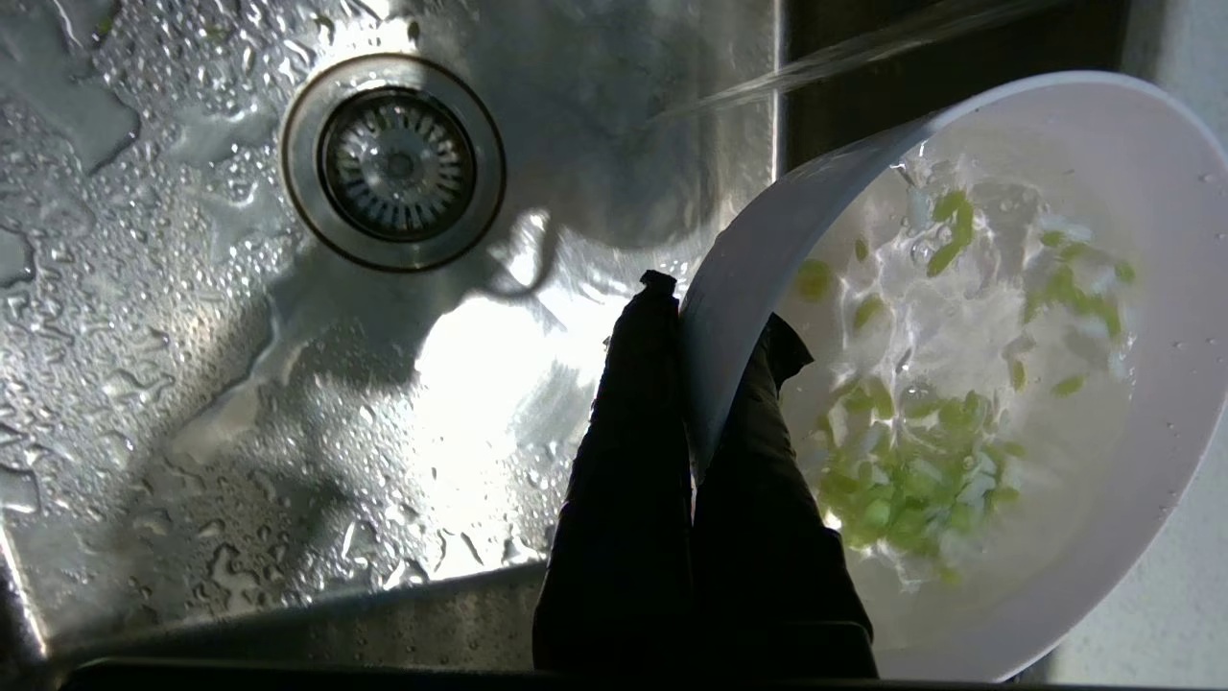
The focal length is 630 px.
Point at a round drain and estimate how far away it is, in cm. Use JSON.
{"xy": [389, 137], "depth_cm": 34.5}
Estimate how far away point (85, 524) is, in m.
0.36
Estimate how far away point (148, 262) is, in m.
0.33
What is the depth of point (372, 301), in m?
0.37
